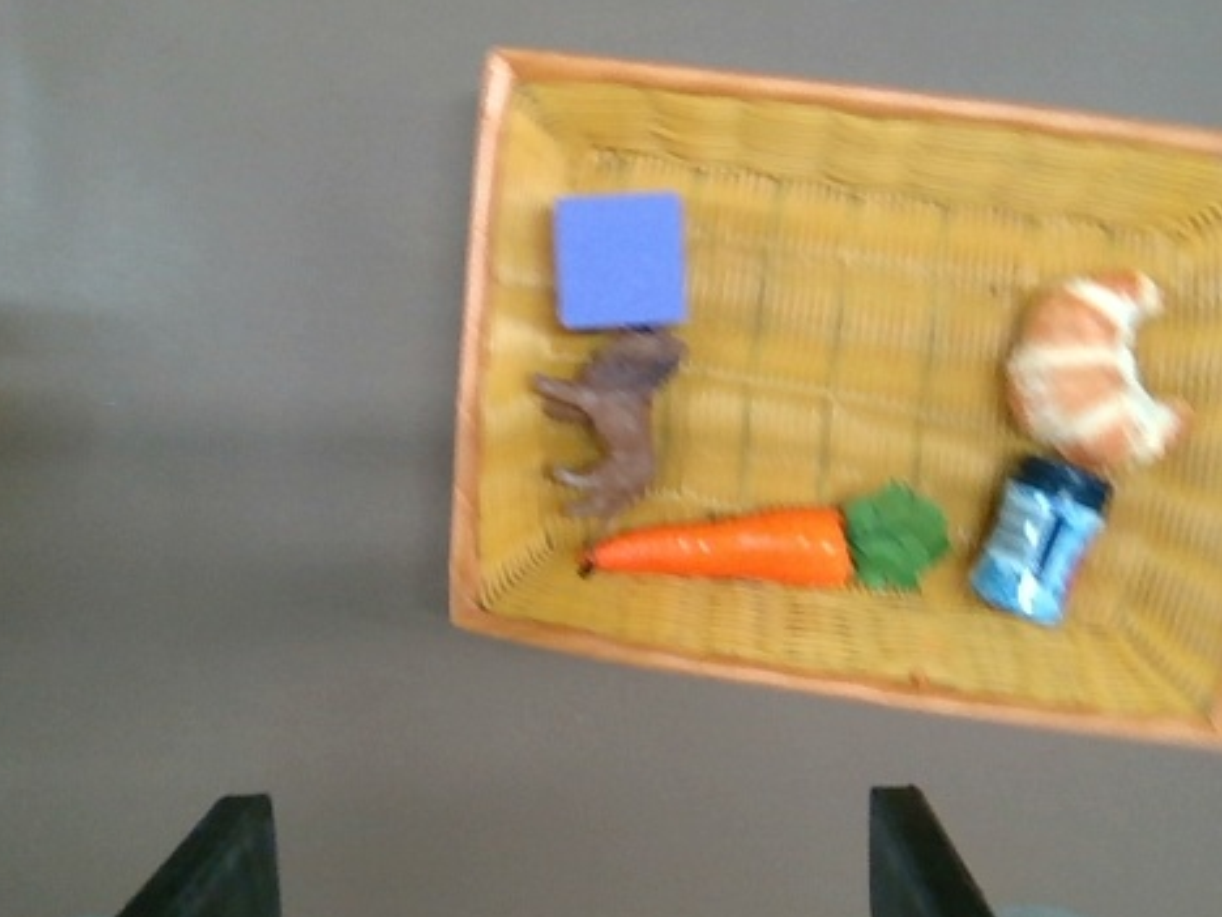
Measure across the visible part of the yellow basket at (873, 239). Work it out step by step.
True span ~ 28.6 cm
Edges: (840, 694), (914, 95)
Apparent span = sqrt((914 - 840)**2 + (694 - 95)**2) = 604 px
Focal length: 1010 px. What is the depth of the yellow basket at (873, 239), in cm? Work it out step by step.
Depth = focal length * true span / apparent span = 1010 * 28.6 / 604 = 47.8 cm
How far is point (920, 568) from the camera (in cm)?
51.6
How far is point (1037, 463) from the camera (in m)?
0.509
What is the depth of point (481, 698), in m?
0.570
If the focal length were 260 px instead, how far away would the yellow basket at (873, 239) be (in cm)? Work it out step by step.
Depth = focal length * true span / apparent span = 260 * 28.6 / 604 = 12.3 cm
